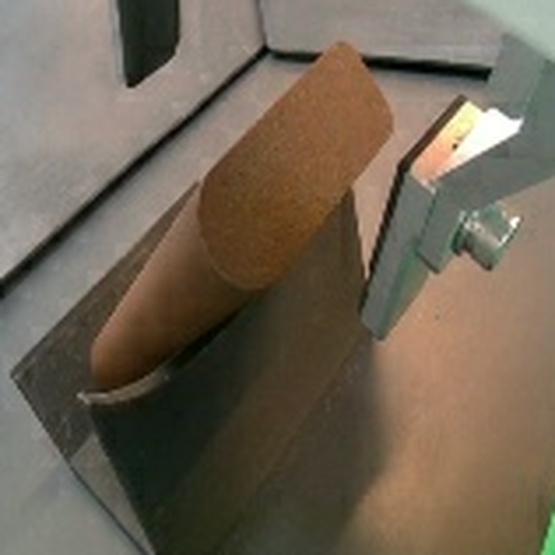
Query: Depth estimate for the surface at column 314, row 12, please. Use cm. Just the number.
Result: 43.9
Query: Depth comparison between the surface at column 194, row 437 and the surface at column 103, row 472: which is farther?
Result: surface at column 103, row 472
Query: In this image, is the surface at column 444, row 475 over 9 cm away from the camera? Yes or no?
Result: Yes
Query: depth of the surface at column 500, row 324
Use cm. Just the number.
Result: 23.1
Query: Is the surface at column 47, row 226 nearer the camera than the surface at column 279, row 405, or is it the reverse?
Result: surface at column 279, row 405
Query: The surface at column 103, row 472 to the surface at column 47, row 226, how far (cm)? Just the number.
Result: 18.4
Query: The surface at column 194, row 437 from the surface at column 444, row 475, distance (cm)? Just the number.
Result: 8.7
